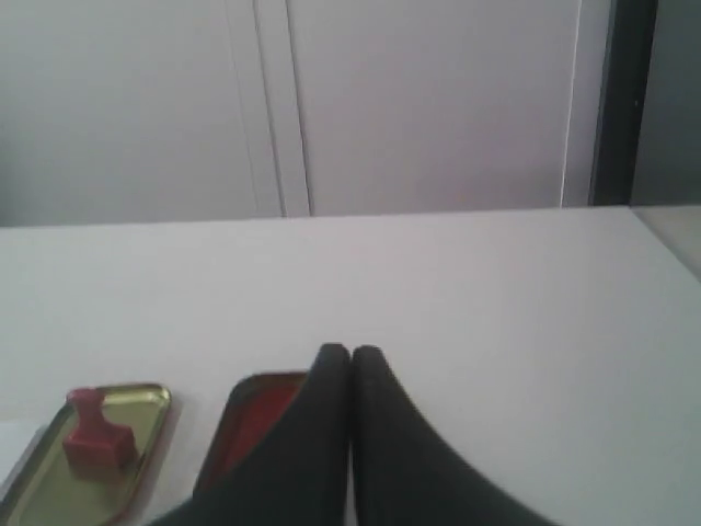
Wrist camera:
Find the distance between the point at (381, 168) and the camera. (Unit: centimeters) 93.2 centimeters.
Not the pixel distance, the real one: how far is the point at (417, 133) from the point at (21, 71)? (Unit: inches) 26.6 inches.
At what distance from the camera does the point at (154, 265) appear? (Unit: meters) 0.689 meters.
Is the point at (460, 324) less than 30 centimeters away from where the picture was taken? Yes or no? No.
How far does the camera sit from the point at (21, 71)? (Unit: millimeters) 917 millimeters.
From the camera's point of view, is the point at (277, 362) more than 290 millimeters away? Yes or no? Yes.
